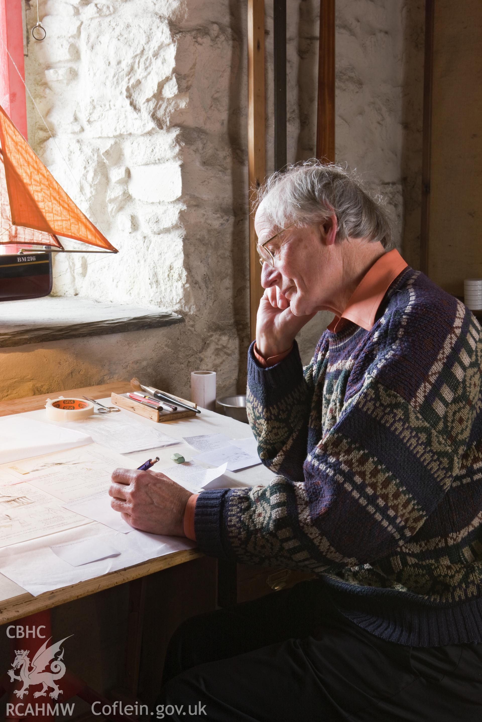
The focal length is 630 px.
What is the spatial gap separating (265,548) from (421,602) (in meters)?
0.26

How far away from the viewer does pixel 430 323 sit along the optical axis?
3.28ft

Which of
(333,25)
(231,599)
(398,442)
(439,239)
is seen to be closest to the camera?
(398,442)

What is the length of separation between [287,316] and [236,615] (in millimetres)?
619

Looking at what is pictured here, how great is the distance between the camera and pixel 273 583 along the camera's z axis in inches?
63.1

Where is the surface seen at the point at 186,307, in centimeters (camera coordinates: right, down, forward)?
(-19, -19, 227)

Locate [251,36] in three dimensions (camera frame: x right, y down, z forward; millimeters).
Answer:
(38, -1116, 2182)

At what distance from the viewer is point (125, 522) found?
1100 millimetres

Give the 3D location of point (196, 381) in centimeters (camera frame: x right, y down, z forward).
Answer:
(-15, 7, 210)

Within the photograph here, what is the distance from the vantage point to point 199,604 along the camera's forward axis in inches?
61.8

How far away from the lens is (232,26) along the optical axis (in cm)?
222

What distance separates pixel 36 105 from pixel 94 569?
2.16m

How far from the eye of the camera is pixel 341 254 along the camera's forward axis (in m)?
1.18

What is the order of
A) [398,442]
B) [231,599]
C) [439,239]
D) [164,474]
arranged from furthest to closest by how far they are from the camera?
[439,239]
[231,599]
[164,474]
[398,442]

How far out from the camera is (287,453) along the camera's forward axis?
1.31 m

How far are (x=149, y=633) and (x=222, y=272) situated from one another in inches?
48.9

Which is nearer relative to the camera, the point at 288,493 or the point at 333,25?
the point at 288,493

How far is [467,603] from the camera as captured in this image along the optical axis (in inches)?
39.6

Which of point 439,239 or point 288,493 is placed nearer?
point 288,493

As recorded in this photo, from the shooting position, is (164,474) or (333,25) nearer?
(164,474)

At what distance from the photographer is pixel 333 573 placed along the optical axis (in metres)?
1.15

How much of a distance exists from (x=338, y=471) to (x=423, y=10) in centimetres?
261

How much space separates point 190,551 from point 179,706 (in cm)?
26
